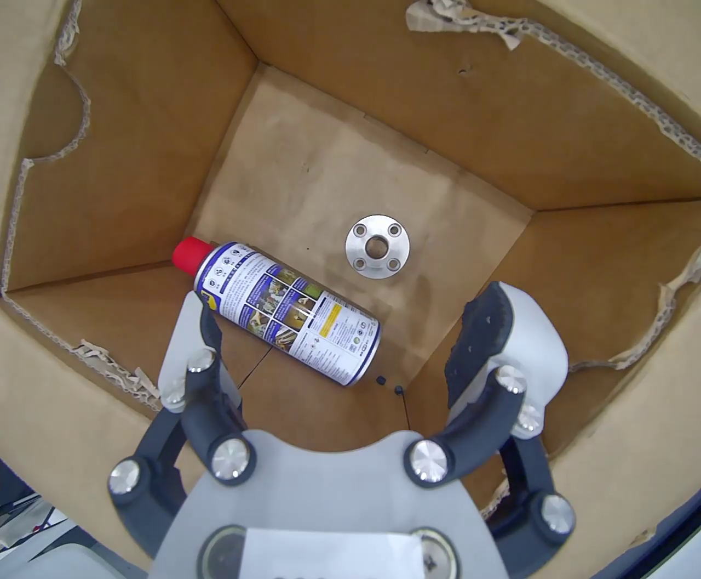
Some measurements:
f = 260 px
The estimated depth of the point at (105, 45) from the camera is 12.4 centimeters.
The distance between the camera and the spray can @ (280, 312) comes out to 20.9 centimeters.
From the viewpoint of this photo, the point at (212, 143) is 24.0 centimeters away.
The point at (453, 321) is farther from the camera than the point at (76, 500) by 10.7 centimeters.
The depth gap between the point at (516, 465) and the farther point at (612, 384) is 3.1 centimeters.
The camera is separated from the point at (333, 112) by 23.5 centimeters.
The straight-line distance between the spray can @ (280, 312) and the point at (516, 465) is 17.1 centimeters.
